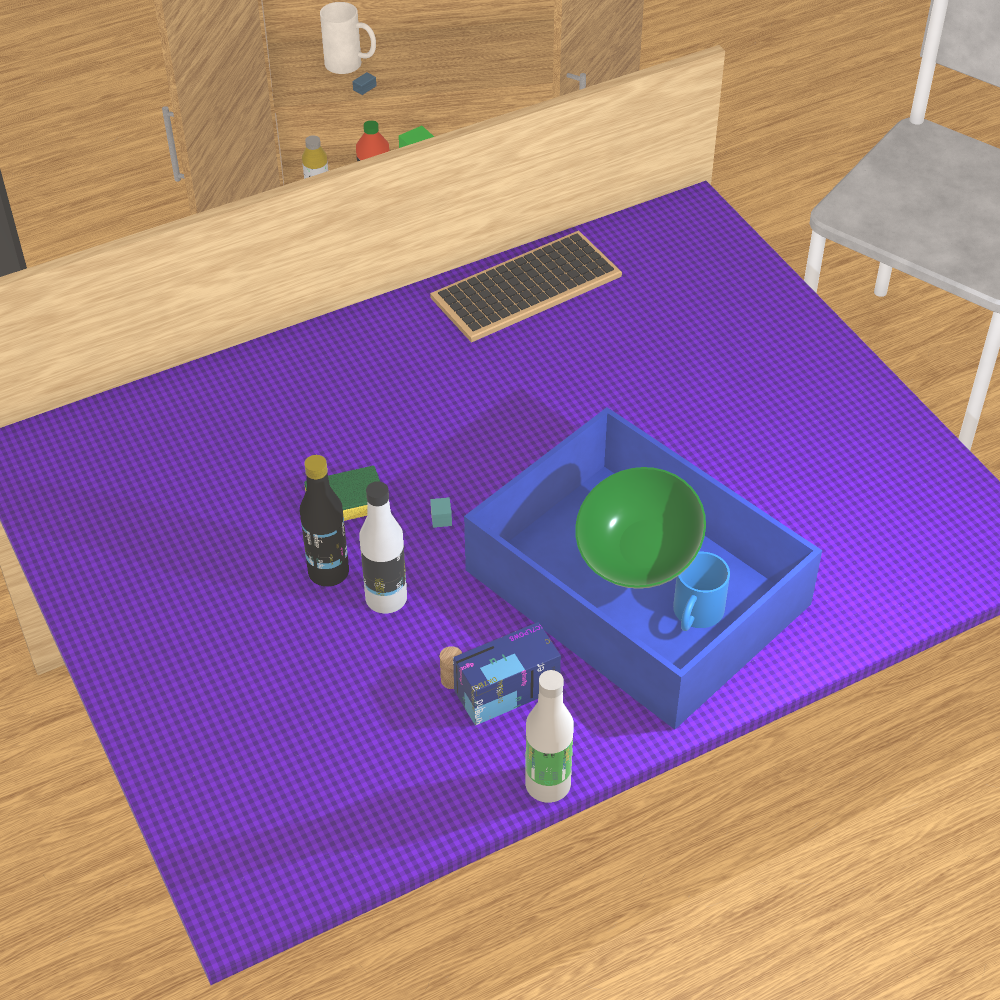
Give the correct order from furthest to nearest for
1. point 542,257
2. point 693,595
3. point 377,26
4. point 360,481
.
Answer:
point 377,26 > point 542,257 > point 360,481 > point 693,595

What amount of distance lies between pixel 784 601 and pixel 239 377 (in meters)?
0.97

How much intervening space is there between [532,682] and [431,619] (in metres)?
0.21

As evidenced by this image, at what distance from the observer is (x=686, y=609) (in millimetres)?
2421

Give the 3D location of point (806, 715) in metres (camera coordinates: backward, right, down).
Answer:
(-3.130, 0.546, 0.384)

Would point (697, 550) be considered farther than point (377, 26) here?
No

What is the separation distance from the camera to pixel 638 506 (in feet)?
8.23

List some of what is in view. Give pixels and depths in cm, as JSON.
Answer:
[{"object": "bottle", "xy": [549, 742], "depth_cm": 219.5}]

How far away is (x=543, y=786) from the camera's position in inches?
89.43

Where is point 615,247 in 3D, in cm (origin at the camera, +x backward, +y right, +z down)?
(-303.8, 20.0, -43.7)

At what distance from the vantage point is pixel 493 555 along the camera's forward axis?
2472mm

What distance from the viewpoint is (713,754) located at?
307.6cm

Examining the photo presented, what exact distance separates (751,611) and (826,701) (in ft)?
2.82

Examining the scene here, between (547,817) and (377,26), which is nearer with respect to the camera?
(547,817)

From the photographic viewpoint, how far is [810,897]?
2.89 meters

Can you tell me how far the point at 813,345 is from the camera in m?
2.87

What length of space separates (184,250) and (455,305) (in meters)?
0.47

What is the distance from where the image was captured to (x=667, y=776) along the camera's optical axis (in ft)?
9.99
